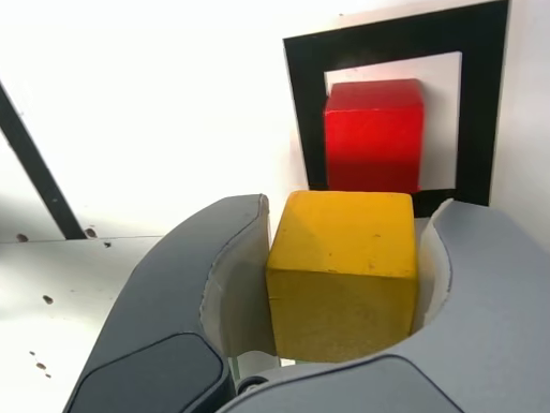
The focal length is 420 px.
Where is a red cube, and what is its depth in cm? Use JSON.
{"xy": [373, 118], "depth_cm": 17.2}
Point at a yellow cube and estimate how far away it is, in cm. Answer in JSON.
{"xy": [335, 325], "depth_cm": 11.6}
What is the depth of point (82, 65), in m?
0.228
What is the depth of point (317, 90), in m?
0.209
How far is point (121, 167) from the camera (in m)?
0.262
